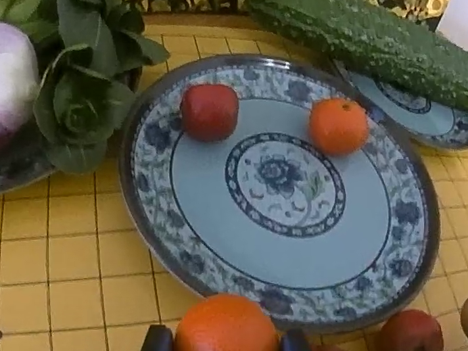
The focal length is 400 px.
Input: How wide must the gripper open to fit around the red fruit seen at column 208, row 105?
Output: 2.9 cm
Input: Which is farther out, the large orange seen at column 226, row 348 or the red fruit seen at column 208, row 105?
Output: The red fruit
Input: Depth reading at the plate seen at column 332, row 241?
Output: 19.8 cm
